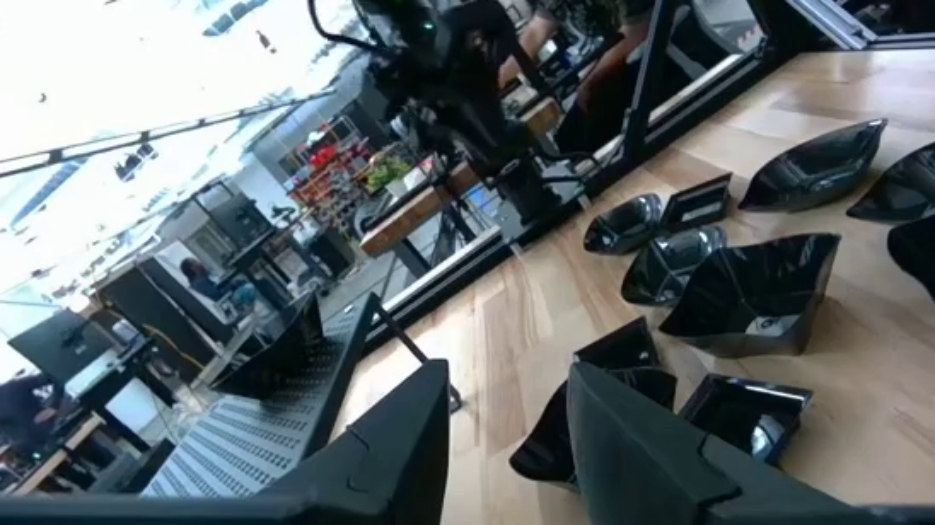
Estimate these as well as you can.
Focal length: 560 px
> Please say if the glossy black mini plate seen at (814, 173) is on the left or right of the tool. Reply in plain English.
To grasp the glossy black mini plate seen at (814, 173), the jaws have to slide right.
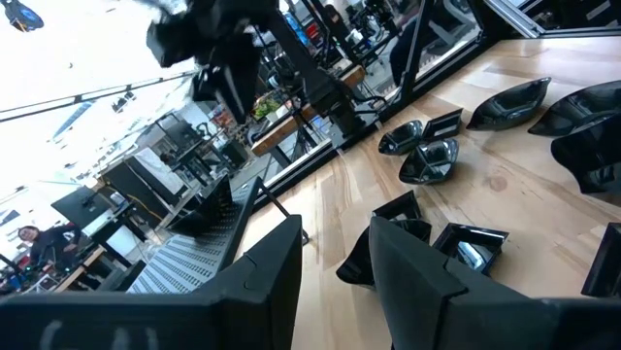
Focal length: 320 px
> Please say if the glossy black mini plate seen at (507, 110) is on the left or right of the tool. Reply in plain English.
To grasp the glossy black mini plate seen at (507, 110), the jaws have to slide right.
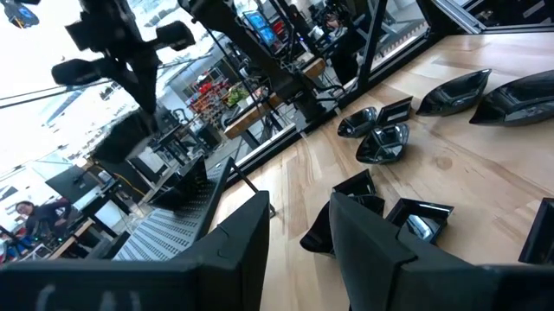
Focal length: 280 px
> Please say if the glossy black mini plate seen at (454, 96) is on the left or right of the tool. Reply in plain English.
To grasp the glossy black mini plate seen at (454, 96), the jaws have to slide right.
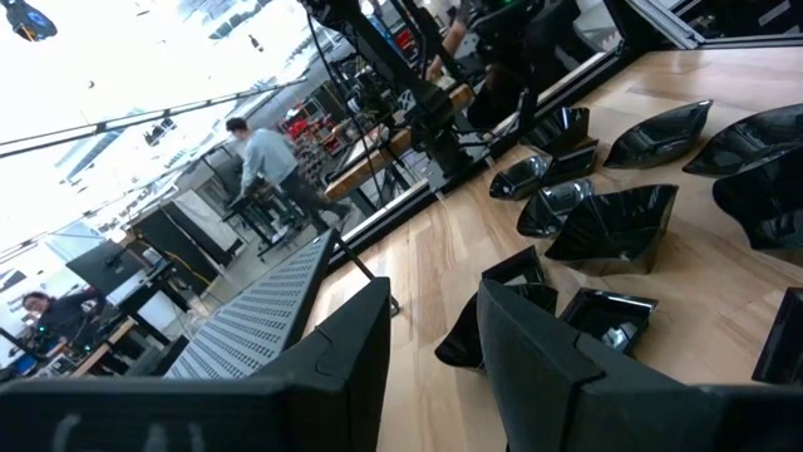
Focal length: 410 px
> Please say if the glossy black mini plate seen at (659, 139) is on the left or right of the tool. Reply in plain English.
To grasp the glossy black mini plate seen at (659, 139), the jaws have to slide right.
